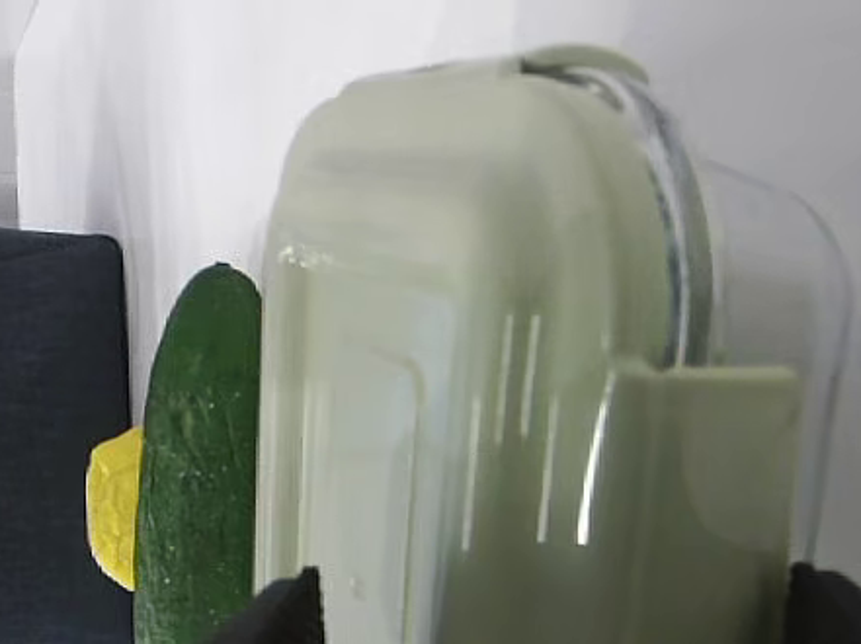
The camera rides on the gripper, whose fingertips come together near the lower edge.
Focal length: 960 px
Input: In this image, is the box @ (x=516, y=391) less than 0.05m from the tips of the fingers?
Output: yes
